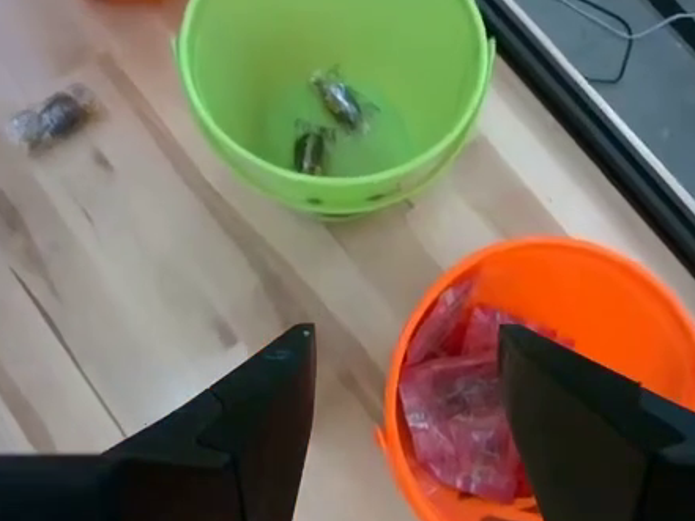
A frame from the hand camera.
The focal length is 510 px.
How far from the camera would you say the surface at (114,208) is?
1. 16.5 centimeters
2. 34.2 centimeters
2. 34.2 centimeters
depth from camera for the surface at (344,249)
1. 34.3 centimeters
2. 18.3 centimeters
1. 34.3 centimeters
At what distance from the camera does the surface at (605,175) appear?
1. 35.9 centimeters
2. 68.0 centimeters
1. 35.9 centimeters
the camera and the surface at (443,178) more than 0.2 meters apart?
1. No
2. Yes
2. Yes
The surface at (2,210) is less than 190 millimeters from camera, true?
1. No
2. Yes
1. No
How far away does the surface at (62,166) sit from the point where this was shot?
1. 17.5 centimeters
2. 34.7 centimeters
2. 34.7 centimeters
